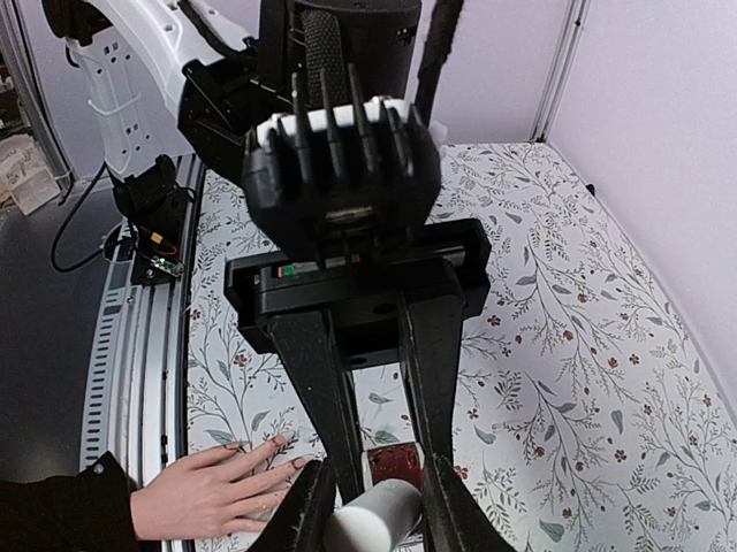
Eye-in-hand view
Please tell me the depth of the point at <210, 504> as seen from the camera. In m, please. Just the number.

0.298

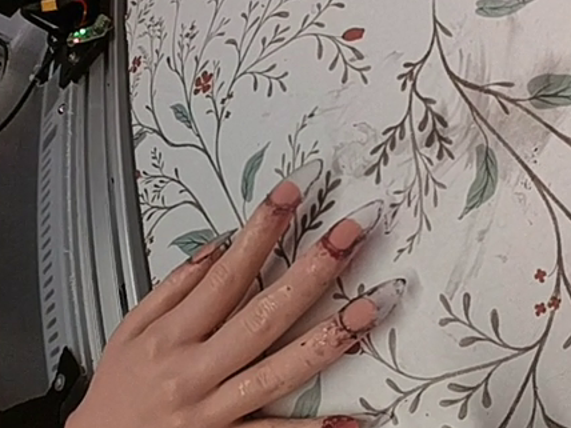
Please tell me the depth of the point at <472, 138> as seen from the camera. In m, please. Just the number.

0.148

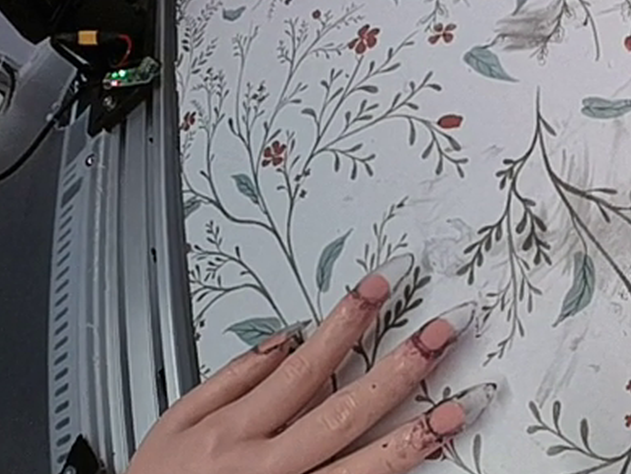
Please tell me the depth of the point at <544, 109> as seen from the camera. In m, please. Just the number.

0.203

